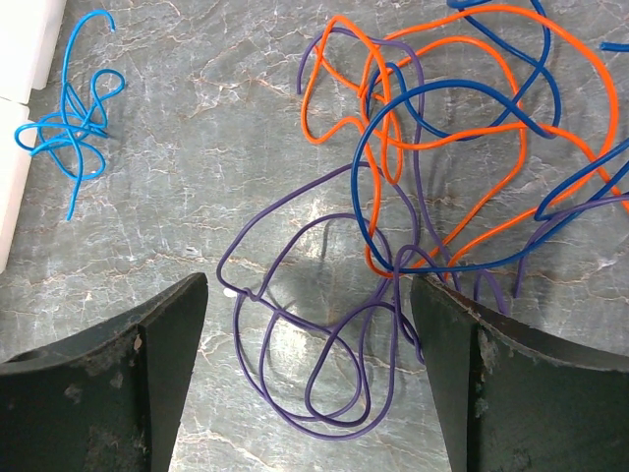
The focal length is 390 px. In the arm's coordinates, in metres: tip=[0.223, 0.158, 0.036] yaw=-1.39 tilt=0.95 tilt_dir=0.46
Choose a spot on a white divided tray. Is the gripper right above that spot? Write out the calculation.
White divided tray: at (29, 22)
Spot straight below the gripper: (328, 277)
Gap right in the picture: about -0.143 m
Gap up in the picture: about 0.129 m
Picture right, in the arm's axes = (cos(yaw), sin(yaw)) = (cos(-1.39), sin(-1.39)) = (0.180, -0.984)
Picture up, in the arm's axes = (-sin(yaw), cos(yaw)) = (0.984, 0.180)
Move = gap right * picture right + gap up * picture up = -0.143 * (0.180, -0.984) + 0.129 * (0.984, 0.180) = (0.101, 0.164) m
New position = tip + move = (0.223, 0.158) + (0.101, 0.164) = (0.324, 0.322) m
Distance to move = sqrt(0.101^2 + 0.164^2) = 0.193 m
Lined up (within 0.02 m)? 0.193 >= 0.02, so no
